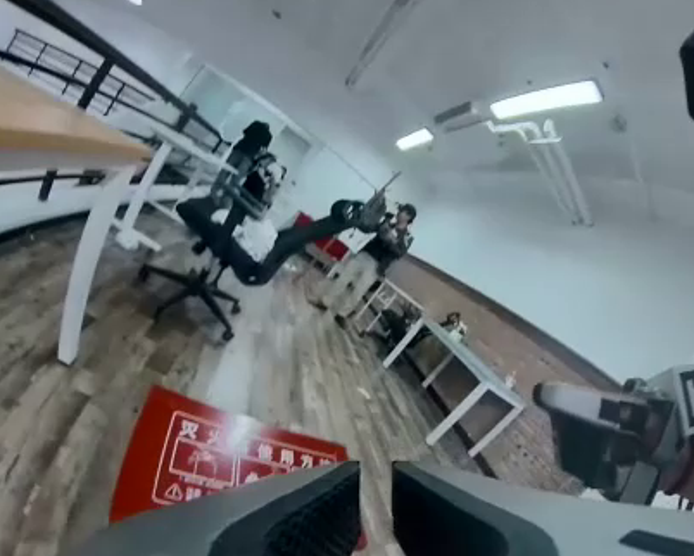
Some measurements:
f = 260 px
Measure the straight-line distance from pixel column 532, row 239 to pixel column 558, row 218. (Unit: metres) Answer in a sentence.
The actual distance between pixel column 532, row 239 and pixel column 558, row 218 is close to 0.421 metres.
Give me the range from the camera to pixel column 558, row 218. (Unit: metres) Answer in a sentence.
Looking through the camera, pixel column 558, row 218 is about 2.646 metres away.
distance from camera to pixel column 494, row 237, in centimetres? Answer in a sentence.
In this image, the depth of pixel column 494, row 237 is roughly 339.3 centimetres.
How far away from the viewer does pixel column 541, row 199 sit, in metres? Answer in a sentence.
Pixel column 541, row 199 sits 3.018 metres from the camera.
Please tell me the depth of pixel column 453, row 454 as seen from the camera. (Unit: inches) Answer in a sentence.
The range from the camera to pixel column 453, row 454 is 69.9 inches.
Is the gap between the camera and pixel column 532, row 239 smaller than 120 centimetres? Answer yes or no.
No.
